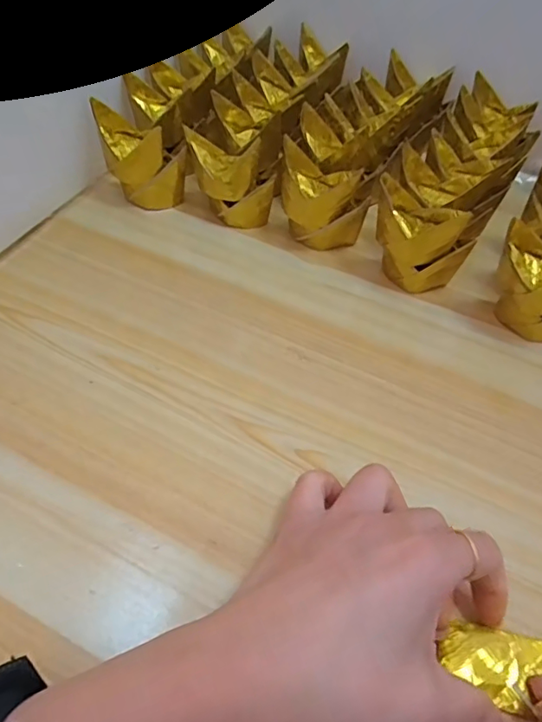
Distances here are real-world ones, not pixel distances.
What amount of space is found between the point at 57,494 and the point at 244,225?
0.742 ft

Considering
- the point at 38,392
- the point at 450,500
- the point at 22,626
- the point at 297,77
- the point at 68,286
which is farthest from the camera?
the point at 297,77

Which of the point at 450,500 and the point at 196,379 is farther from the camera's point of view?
the point at 196,379

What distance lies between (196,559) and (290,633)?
84 mm

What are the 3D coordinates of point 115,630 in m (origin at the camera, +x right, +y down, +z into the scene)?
(-0.064, 0.112, 0.218)

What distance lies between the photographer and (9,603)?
8.74 inches

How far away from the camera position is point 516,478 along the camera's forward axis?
275mm

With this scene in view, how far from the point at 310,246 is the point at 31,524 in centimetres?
25.3

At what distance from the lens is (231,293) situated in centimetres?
34.5

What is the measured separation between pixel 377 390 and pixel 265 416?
0.224 ft

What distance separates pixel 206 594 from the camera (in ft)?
0.749

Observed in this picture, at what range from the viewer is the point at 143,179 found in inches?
14.76

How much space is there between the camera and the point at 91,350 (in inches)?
12.17

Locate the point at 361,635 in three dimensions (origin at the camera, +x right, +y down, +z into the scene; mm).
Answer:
(29, 87, 167)

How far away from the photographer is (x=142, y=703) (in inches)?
5.91

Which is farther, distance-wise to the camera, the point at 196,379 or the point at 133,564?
the point at 196,379

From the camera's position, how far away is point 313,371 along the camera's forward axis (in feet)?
1.016

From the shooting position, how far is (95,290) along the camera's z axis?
33.9 centimetres

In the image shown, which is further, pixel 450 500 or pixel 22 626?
pixel 450 500

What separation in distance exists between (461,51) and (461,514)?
2.633 ft

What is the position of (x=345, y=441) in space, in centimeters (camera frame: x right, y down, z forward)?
(4.0, 4.3, 28.1)

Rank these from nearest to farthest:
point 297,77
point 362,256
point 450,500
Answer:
point 450,500 < point 362,256 < point 297,77

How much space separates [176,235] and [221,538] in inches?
8.80
